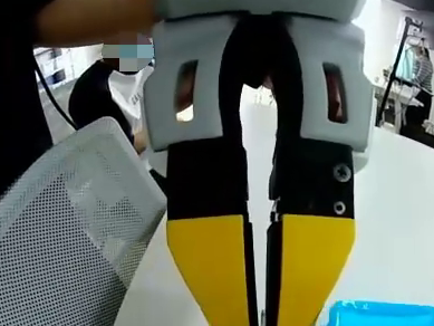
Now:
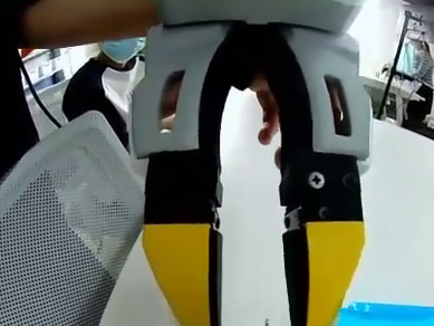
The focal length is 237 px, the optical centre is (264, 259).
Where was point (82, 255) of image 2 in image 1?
[94, 257]
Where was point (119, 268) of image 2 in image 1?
[131, 272]
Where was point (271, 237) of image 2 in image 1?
hidden
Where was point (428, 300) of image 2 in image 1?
[423, 301]
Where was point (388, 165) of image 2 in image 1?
[386, 172]
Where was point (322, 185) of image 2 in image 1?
moved
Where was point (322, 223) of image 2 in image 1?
moved
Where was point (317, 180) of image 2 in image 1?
moved
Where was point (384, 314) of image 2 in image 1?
[380, 312]
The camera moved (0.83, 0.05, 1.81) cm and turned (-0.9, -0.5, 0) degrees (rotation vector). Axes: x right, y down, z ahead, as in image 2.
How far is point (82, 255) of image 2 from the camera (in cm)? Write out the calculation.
In image 1: (94, 257)
Lens distortion: too large to triangulate
Estimated depth ≈ 20.5 cm
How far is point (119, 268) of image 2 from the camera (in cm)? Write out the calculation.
In image 1: (131, 272)
Lens distortion: too large to triangulate
Estimated depth ≈ 25.3 cm
